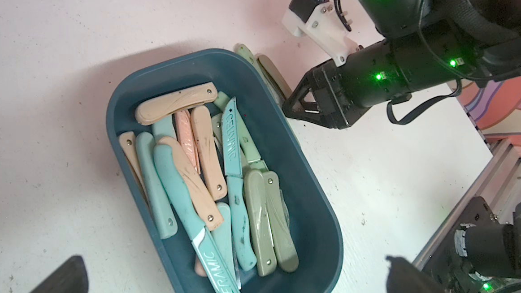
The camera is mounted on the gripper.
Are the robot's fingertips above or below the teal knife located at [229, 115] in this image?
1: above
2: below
2
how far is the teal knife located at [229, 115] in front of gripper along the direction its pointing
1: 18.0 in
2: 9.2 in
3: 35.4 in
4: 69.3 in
2
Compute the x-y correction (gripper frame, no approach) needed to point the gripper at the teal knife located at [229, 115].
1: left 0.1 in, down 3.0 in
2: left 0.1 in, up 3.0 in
1
